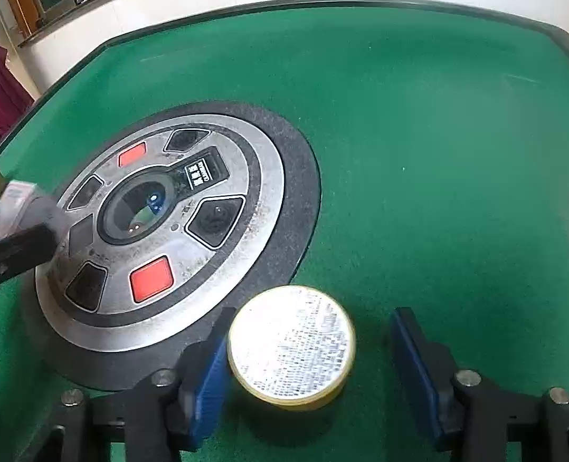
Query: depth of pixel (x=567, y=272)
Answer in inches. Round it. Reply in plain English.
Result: From the viewpoint of this photo, pixel (x=567, y=272) is 4 inches away.
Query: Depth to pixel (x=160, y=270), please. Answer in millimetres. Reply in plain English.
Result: Measured from the camera, pixel (x=160, y=270) is 152 millimetres away.
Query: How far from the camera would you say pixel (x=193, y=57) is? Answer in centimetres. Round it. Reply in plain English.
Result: The range from the camera to pixel (x=193, y=57) is 32 centimetres.
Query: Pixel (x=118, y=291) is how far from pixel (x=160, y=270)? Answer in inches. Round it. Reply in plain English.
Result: distance from pixel (x=160, y=270) to pixel (x=118, y=291) is roughly 1 inch
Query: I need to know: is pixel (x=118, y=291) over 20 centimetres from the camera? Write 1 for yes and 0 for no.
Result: 0
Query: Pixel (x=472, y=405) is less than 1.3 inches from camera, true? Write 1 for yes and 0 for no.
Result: 0
